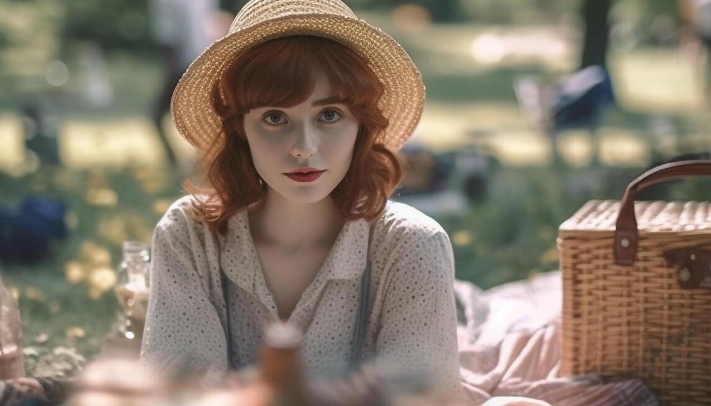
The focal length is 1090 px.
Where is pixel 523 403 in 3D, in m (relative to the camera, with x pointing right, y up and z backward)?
(0.47, -0.56, -3.05)

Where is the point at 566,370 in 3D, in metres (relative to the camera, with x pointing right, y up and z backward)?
(0.70, -0.56, -3.67)

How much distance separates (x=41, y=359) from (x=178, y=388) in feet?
8.55

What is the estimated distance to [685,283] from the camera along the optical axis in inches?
135

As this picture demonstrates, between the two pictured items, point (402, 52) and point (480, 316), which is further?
point (480, 316)

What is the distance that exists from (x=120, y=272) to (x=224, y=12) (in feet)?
40.4

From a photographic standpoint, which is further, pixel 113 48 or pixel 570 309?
pixel 113 48

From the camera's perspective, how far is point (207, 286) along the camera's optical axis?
295 cm

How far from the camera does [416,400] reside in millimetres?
1465

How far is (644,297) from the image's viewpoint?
3501 millimetres

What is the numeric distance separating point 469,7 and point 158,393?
42.2m

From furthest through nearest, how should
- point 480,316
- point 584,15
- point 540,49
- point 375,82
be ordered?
1. point 540,49
2. point 584,15
3. point 480,316
4. point 375,82

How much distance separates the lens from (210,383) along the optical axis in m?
1.69

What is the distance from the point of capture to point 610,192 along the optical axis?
261 inches

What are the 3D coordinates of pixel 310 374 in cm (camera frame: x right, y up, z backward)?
(-12, -44, -282)

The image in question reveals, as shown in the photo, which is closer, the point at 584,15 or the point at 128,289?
the point at 128,289

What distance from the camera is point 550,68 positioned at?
23.8 metres

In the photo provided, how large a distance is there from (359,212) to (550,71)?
20.5 metres

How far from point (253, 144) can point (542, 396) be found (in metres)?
1.39

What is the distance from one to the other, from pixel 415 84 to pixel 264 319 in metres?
0.77

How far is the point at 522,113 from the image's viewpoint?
51.0ft

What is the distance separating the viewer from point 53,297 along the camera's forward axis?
498cm

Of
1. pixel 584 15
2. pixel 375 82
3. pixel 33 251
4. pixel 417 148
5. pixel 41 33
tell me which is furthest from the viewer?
pixel 41 33
